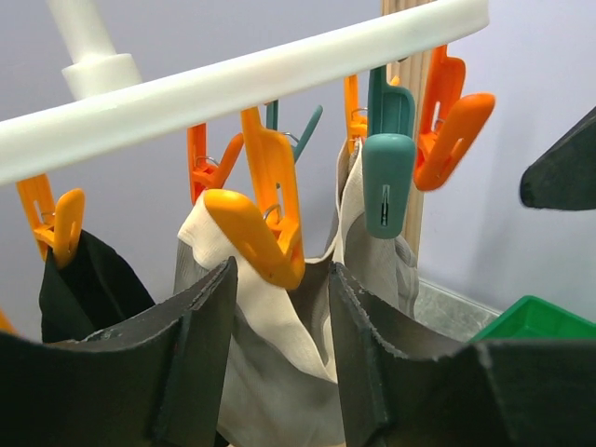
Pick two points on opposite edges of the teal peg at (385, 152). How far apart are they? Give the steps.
True size ≈ 1.6 cm
Edges: (362, 151), (414, 154)
Size in the image = √((414 - 362)² + (154 - 151)²) = 52 px
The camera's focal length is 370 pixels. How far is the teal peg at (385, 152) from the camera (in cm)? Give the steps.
Depth = focal length × true size / size in the image = 370 × 1.6 / 52 = 11.4 cm
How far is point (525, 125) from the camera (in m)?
0.595
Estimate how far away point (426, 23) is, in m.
0.110
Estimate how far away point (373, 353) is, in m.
0.065
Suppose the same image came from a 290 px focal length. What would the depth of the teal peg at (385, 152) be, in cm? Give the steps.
Depth = focal length × true size / size in the image = 290 × 1.6 / 52 = 8.9 cm
